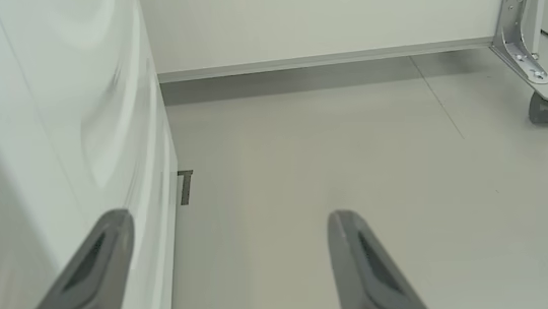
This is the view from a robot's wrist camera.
Q1. closer one? the point at x=206, y=227 / the point at x=301, y=291
A1. The point at x=301, y=291

Q2. If I'm looking through this camera, how far away is the point at x=198, y=269?
A2. Around 22 inches

Q3. What's the camera's distance to the point at x=383, y=118?
A3. Around 31 inches

Q4. Can you tell me which is farther away, the point at x=98, y=161 or the point at x=416, y=248?
A4. The point at x=416, y=248

Q5. i need the depth for the point at x=503, y=217
A5. Around 24 inches

Q6. What is the direct line distance between the point at x=98, y=161 and the point at x=198, y=269?
A6. Around 11 inches

Q7. Let me check the distance from the point at x=503, y=217 to the point at x=383, y=118.
A7. Around 9 inches

Q8. What's the 3D distance the point at x=301, y=291 to the point at x=416, y=248?
A8. Around 6 inches

